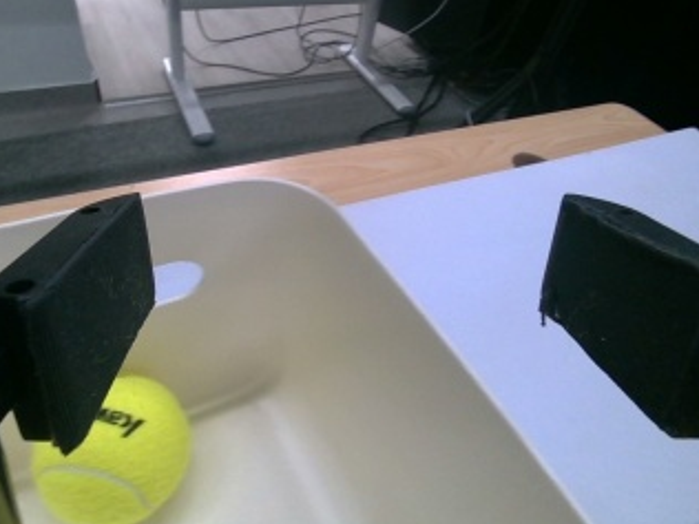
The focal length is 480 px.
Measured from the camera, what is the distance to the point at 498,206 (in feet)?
1.471

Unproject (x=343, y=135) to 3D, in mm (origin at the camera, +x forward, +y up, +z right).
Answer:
(1687, 443, -22)

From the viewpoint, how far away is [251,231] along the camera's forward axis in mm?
204

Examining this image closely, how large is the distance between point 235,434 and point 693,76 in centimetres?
149.6

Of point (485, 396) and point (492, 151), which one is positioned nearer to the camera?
point (485, 396)

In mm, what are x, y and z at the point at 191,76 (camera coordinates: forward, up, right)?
(1766, 701, -597)

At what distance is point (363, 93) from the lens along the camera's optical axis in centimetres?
191.6

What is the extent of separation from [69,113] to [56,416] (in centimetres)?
172.7

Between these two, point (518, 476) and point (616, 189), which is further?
point (616, 189)

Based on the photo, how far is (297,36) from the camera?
2161mm

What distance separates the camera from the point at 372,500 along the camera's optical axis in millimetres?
228

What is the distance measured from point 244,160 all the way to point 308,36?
99.5cm

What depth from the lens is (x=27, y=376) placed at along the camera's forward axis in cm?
6.5

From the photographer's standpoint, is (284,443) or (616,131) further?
(616,131)

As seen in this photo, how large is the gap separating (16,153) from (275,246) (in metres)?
1.476

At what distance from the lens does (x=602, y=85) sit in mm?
1487

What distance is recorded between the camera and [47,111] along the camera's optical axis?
4.801ft

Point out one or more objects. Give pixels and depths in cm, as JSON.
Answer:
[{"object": "bin wall", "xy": [315, 270], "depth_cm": 20.5}, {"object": "ball", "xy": [116, 454], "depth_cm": 18.8}]
